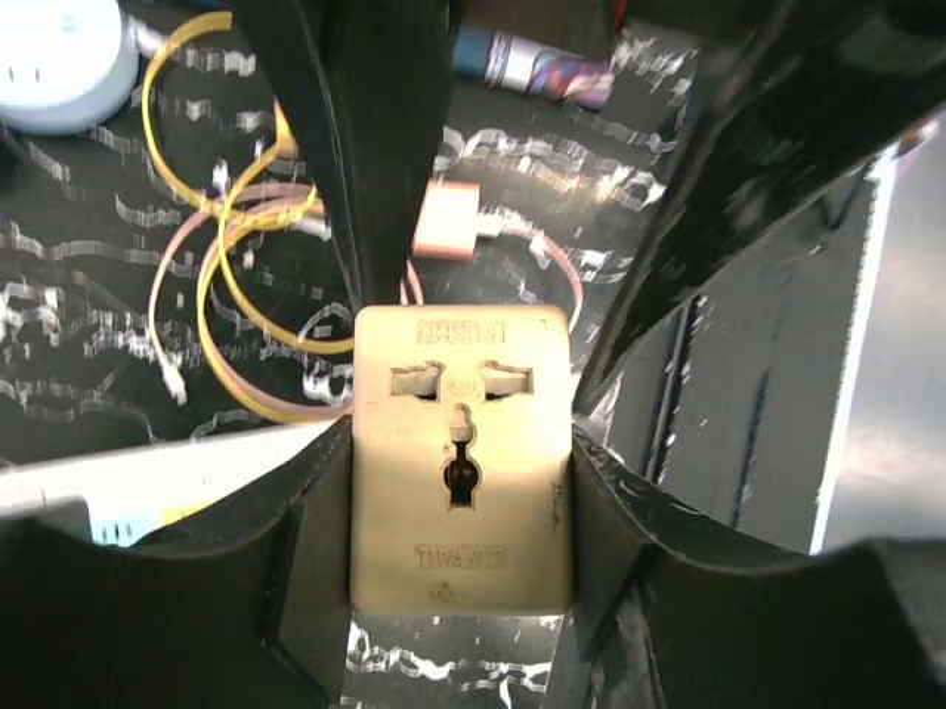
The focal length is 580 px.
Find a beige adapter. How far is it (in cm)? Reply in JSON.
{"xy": [461, 417], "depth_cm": 12.3}
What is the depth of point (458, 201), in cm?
35.8
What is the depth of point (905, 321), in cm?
42.9
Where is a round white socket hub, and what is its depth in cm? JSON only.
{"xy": [67, 50], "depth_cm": 32.6}
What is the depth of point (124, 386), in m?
0.348
